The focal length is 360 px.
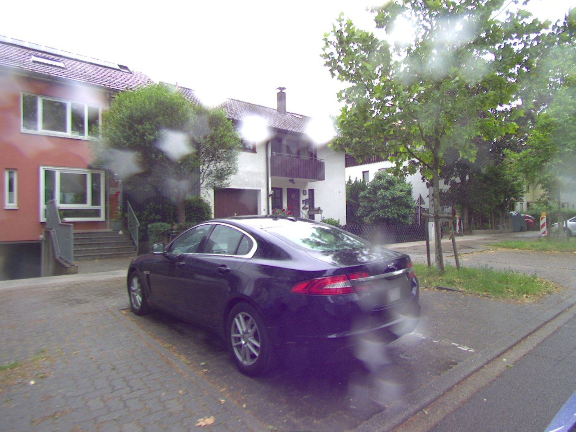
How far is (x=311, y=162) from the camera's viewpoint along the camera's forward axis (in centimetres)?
1925

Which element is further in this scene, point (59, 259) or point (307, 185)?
point (307, 185)

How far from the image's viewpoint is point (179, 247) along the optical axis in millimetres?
4977

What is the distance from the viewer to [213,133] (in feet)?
39.1

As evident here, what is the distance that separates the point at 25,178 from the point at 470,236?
22509mm

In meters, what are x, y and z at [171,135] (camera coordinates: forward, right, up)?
(12.03, -3.86, 2.57)

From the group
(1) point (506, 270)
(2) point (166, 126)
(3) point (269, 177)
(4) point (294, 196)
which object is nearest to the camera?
(1) point (506, 270)

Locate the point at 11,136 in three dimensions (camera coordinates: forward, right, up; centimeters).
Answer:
(1361, -1020, 283)

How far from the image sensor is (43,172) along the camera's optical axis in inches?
554

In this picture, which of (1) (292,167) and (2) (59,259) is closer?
(2) (59,259)

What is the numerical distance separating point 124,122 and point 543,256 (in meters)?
14.2

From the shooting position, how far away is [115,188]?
15.7 m

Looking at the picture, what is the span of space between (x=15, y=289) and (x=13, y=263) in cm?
839

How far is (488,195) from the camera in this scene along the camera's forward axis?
23.7 m

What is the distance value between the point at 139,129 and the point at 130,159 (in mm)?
885

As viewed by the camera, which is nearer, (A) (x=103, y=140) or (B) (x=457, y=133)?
(B) (x=457, y=133)

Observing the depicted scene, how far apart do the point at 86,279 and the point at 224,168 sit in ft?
20.5

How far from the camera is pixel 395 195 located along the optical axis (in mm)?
18962

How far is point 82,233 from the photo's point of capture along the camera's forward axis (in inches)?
495

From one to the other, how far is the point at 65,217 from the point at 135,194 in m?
3.13

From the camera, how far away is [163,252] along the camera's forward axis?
189 inches

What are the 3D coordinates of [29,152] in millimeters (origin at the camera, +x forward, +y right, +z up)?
(13928, -9791, 2305)

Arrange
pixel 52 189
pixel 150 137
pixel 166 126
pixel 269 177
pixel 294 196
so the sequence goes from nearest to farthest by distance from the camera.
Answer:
pixel 150 137 → pixel 166 126 → pixel 52 189 → pixel 269 177 → pixel 294 196
